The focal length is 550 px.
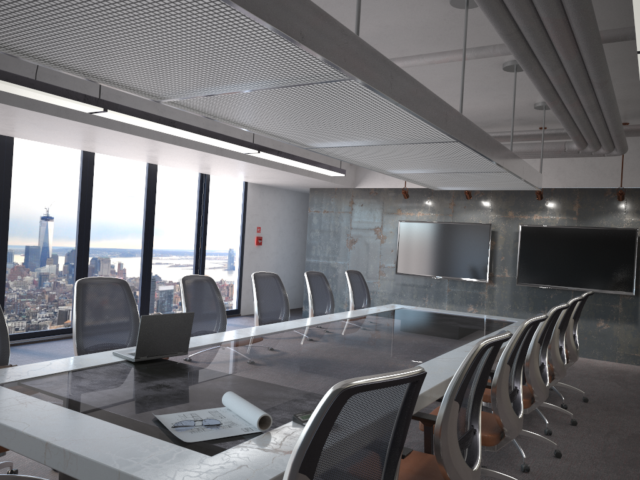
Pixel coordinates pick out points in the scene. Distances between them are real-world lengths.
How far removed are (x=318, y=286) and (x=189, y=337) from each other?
9.52 ft

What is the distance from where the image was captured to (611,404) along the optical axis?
18.9 ft

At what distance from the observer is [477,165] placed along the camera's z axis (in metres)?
5.26

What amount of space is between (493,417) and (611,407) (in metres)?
2.88

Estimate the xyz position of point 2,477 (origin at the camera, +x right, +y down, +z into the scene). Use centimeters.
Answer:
(-169, 126, 295)

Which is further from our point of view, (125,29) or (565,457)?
(565,457)

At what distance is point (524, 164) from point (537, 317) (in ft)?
10.3

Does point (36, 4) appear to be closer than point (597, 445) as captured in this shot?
Yes

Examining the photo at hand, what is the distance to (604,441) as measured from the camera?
4570mm

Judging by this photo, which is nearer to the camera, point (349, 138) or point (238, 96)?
point (238, 96)

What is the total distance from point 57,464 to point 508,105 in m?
6.51

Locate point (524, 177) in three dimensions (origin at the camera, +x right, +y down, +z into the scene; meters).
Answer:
(2.17, -0.66, 5.89)

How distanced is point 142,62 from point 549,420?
4.54 meters

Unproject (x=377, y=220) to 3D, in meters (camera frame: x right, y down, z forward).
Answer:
(1.05, -0.35, 10.10)

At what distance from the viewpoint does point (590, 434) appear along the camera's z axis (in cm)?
474

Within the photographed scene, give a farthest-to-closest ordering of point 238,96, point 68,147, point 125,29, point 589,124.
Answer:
point 68,147
point 589,124
point 238,96
point 125,29

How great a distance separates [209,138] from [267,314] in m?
1.84

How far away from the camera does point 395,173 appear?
6006 millimetres

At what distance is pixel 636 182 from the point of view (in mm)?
7986

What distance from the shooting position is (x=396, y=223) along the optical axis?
9902 millimetres

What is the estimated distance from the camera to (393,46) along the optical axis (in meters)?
5.12

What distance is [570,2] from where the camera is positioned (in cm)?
282

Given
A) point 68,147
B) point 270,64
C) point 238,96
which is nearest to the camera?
point 270,64
